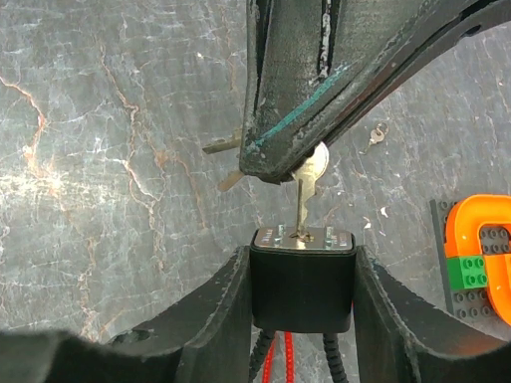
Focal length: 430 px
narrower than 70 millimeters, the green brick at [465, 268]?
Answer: Yes
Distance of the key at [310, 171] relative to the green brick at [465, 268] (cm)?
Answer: 32.9 centimeters
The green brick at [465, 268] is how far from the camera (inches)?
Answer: 16.5 inches
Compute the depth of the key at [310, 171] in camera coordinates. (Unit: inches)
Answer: 5.4 inches
